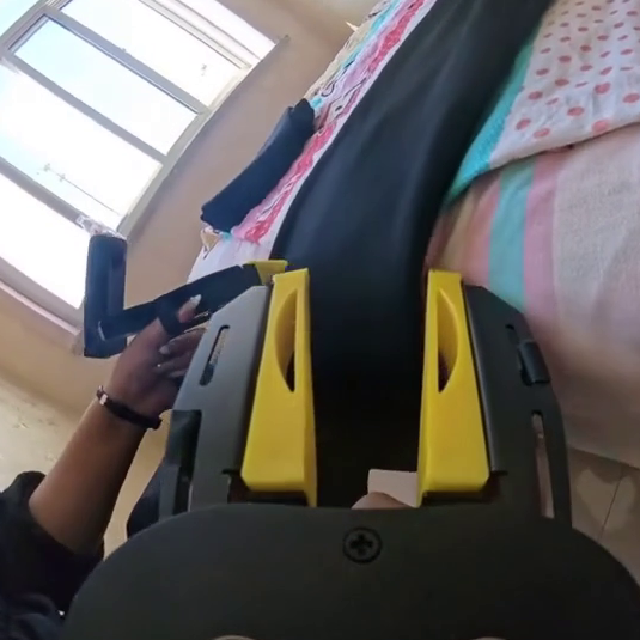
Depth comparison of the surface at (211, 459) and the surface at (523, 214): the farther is the surface at (523, 214).
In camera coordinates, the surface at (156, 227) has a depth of 1.37 metres.
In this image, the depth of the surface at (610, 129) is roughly 0.08 metres.
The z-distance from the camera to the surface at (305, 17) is 1.45 metres.
